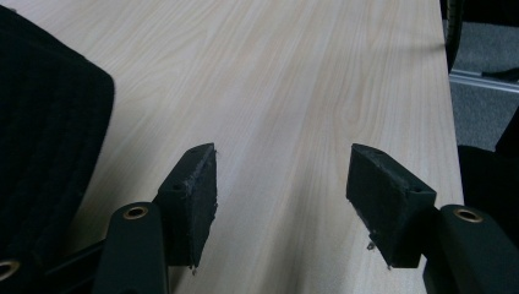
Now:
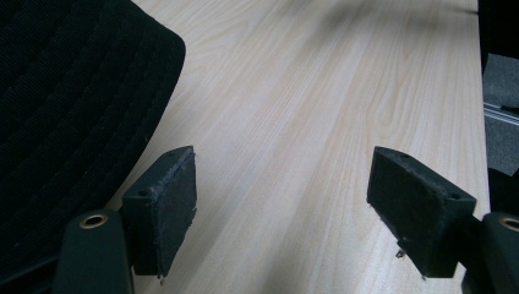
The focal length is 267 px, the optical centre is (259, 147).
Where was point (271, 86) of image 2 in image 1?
[233, 98]
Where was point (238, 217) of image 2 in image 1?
[207, 245]
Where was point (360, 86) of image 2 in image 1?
[324, 85]
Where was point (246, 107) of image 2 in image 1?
[209, 124]
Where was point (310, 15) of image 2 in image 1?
[269, 15]
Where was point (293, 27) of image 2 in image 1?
[252, 31]
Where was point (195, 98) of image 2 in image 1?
[156, 122]
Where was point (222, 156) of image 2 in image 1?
hidden
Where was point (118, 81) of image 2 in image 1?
[34, 140]
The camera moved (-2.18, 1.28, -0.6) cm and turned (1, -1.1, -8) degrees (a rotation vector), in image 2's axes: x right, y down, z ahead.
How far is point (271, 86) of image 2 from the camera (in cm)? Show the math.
Same point in image 1: (233, 98)
Lens distortion: small
Corrected for the turn = (233, 98) rotated by (-1, 1.1, 8) degrees = (245, 100)
Parallax in x = 245 - 271 = -26 px
Pixels from centre = 245 - 259 = -14 px
Depth = (focal length * move right - pixels from centre * move ahead) / parallax = (267 * (-2.18) - (-14) * (-0.6)) / (-26) = (-582.06 - 8.4) / (-26) = -590.46 / (-26) = 22.7 cm
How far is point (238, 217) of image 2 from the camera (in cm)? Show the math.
Same point in image 1: (207, 245)
Lens distortion: small
Corrected for the turn = (207, 245) rotated by (-1, 1.1, 8) degrees = (199, 242)
Parallax in x = 199 - 238 = -39 px
Pixels from centre = 199 - 259 = -60 px
Depth = (focal length * move right - pixels from centre * move ahead) / parallax = (267 * (-2.18) - (-60) * (-0.6)) / (-39) = (-582.06 - 36) / (-39) = -618.06 / (-39) = 15.8 cm
